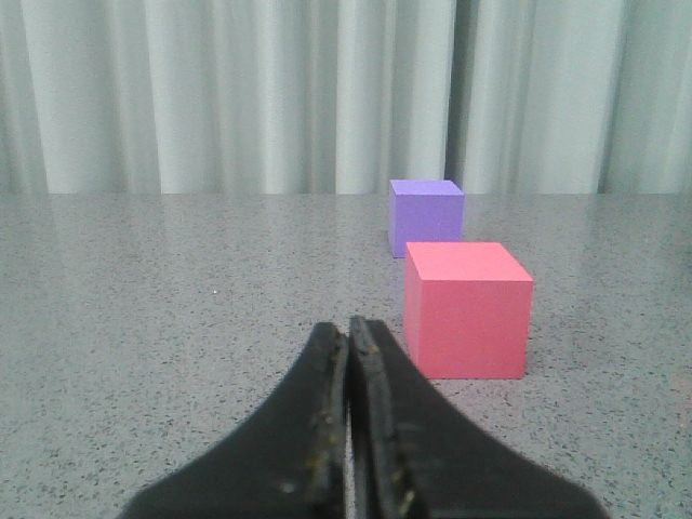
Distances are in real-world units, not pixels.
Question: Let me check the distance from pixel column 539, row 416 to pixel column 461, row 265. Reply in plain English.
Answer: Between pixel column 539, row 416 and pixel column 461, row 265, the distance is 8.7 cm.

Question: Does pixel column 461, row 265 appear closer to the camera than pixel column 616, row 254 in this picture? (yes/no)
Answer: yes

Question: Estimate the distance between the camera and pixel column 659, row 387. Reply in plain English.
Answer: Measured from the camera, pixel column 659, row 387 is 29.5 cm away.

